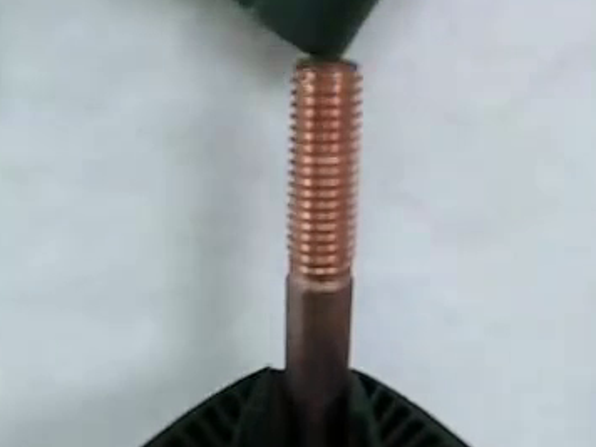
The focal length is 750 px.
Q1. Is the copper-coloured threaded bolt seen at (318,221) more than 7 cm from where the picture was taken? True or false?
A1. true

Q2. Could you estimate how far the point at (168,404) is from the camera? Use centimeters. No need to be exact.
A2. Approximately 14 cm.

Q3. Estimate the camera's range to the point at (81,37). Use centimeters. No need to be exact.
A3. Estimated at 12 cm.

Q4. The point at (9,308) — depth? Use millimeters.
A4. It's roughly 132 mm from the lens.

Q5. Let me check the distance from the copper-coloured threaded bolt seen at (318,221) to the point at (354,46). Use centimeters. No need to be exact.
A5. It's about 3 cm.

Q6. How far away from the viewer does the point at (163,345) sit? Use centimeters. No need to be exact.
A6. That's 14 cm.

